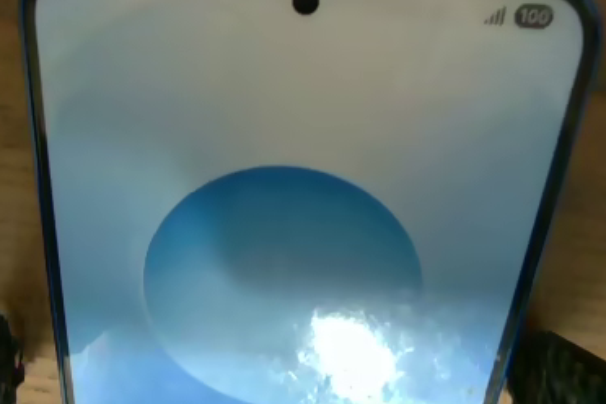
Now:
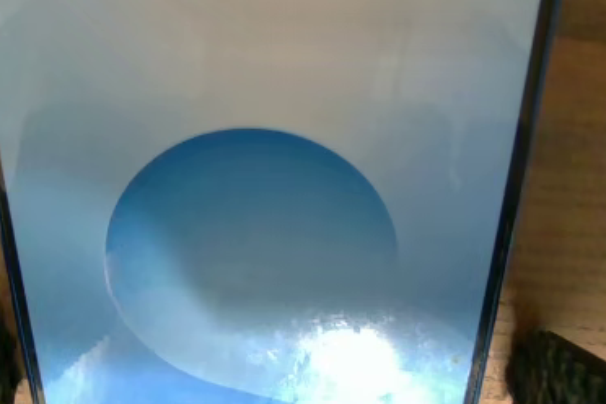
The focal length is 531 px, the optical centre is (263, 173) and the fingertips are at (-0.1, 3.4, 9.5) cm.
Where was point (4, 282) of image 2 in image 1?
[39, 288]
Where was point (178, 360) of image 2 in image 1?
[201, 371]
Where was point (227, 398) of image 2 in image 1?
out of view
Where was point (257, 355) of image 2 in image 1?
[280, 375]
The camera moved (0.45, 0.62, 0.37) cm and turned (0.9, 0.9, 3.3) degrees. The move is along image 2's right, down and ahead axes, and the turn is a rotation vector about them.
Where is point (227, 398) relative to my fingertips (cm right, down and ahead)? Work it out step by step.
Same point in image 1: out of view, so can't triangulate
Depth ≈ 8.8 cm
Right of the camera = (x - centre x) * depth / focal length = (227 - 263) * 8.8 / 531 = -0.6 cm
Down from the camera = (y - centre y) * depth / focal length = (398 - 173) * 8.8 / 531 = 3.7 cm
Offset = (right, down, depth) - fingertips = (-0.6, 3.7, 8.8) - (-0.1, 3.4, 9.5) = (-0.5, 0.3, -0.7) cm
Would closing now pinch that exact spot? yes
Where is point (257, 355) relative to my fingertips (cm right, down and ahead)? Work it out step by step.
Same point in image 1: (280, 375)
Lens distortion: small
With the camera's turn undone = (280, 375) rotated by (-0.9, -0.9, -3.3) degrees = (284, 383)
Shift in y = 383 - 355 = 28 px
Pixels from centre = 383 - 173 = 210 px
Depth = (focal length * move down - pixels from centre * move ahead) / shift = (531 * 0.62 - 210 * 0.37) / 28 = (329.22 - 77.7) / 28 = 251.52 / 28 = 9.0 cm
Right of the camera = (x - centre x) * depth / focal length = (257 - 263) * 9.0 / 531 = -0.1 cm
Down from the camera = (y - centre y) * depth / focal length = (355 - 173) * 9.0 / 531 = 3.1 cm
Offset = (right, down, depth) - fingertips = (-0.1, 3.1, 9.0) - (-0.1, 3.4, 9.5) = (0.0, -0.3, -0.5) cm
Would closing now pinch that exact spot? yes
